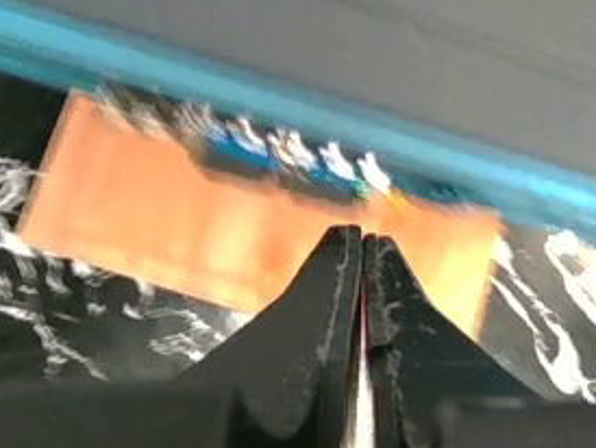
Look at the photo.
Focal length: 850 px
Q: Pixel (364,325) or pixel (159,344), farther from camera?
A: Pixel (159,344).
Q: closest to cam between pixel (590,29) and pixel (429,362)?
A: Pixel (429,362).
Q: Which sits in front relative to the camera, pixel (529,31) or pixel (410,375)?
A: Pixel (410,375).
Q: How far does pixel (53,359) lie from the point of view of this shot? Round it. Don't use digits.
A: Forty centimetres.
